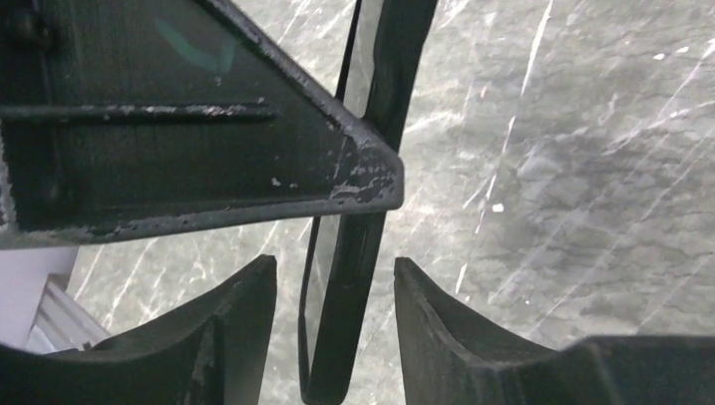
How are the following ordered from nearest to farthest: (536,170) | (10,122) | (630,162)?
(10,122) → (630,162) → (536,170)

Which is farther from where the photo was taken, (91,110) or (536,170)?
(536,170)

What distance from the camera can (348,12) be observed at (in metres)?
0.381

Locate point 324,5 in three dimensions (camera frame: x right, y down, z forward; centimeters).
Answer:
(-3.0, -18.1, 40.0)

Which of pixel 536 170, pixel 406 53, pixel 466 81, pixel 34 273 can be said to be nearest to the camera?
pixel 406 53

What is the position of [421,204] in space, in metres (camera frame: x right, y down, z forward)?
(0.045, 0.002, 0.308)

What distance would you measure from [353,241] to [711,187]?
211 millimetres

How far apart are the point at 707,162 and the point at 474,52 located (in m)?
0.155

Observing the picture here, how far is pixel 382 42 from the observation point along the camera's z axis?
100 mm

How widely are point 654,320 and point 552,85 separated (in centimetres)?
14.8

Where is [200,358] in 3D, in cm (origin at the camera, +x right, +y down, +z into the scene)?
(-2.8, 2.8, 7.7)

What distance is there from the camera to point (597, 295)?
0.239 m

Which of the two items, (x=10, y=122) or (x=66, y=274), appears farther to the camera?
(x=66, y=274)

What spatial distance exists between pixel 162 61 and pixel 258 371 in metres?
0.087

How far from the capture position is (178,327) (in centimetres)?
8.4

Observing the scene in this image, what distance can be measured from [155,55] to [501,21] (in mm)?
276

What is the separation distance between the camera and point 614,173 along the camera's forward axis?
0.810ft

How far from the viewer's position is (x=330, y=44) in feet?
1.266

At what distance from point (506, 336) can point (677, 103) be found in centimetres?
22.8

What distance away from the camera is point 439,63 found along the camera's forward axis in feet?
1.060

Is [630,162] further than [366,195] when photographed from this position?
Yes

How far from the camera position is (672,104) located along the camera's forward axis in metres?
0.239

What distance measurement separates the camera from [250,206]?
9.3 cm
